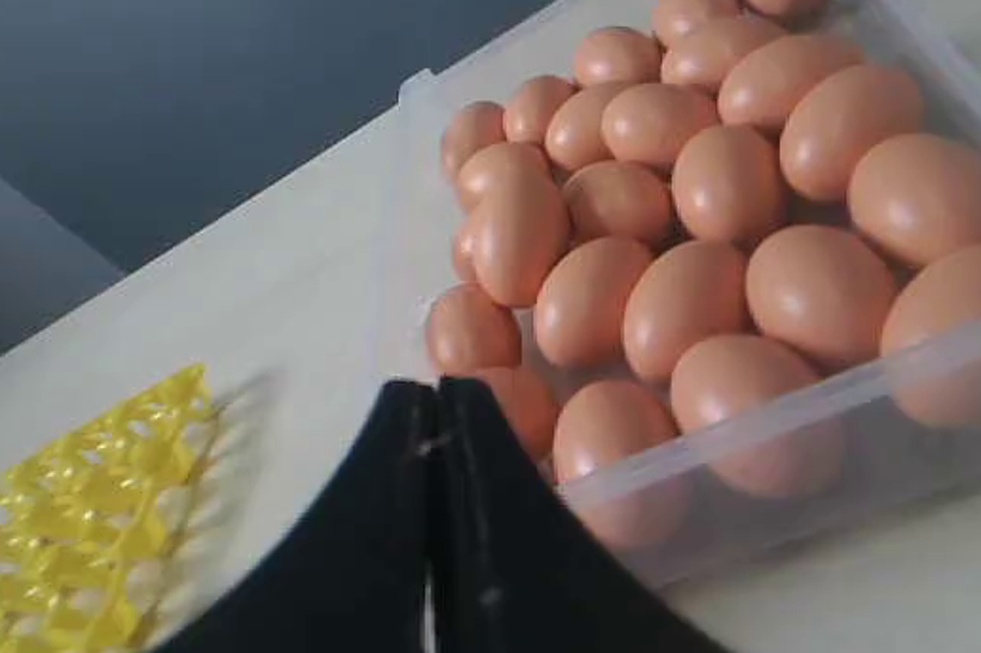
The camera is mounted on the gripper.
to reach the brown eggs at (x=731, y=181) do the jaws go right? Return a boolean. true
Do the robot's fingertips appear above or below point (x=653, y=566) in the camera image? above
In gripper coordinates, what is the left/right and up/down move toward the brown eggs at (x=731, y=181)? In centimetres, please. 11.0 right and 4.4 down
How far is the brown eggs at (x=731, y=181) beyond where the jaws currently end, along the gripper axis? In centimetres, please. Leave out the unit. 22.4
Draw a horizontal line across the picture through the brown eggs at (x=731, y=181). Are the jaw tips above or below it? below
